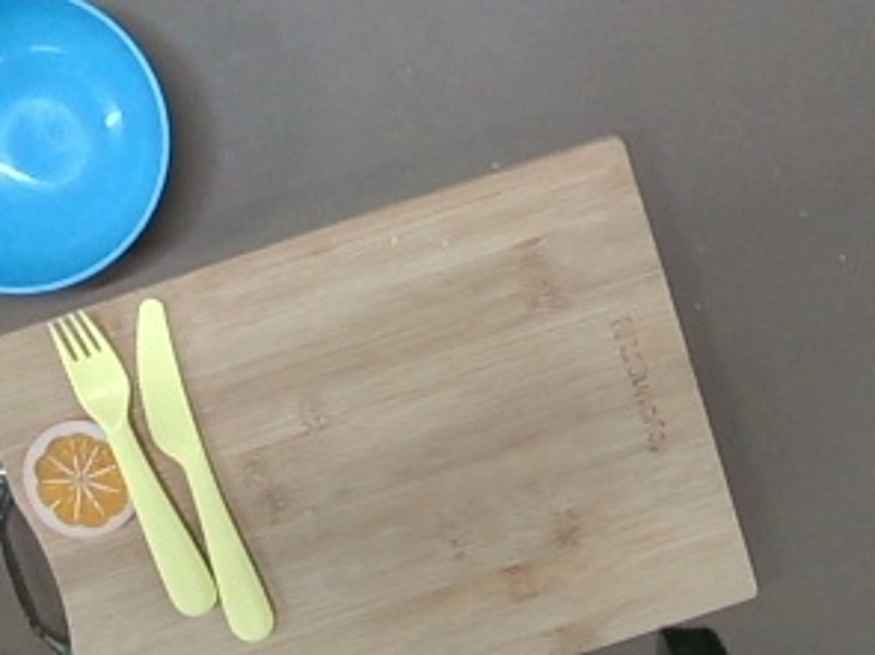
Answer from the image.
(1) relative to the cutting board at pixel column 446, row 392, is the orange at pixel column 75, row 487 left or right in the picture?
A. right
B. left
Solution: B.
(2) Is the gripper opening of 11 cm wide enough to fit around the orange at pixel column 75, row 487?
A. No
B. Yes
Solution: B.
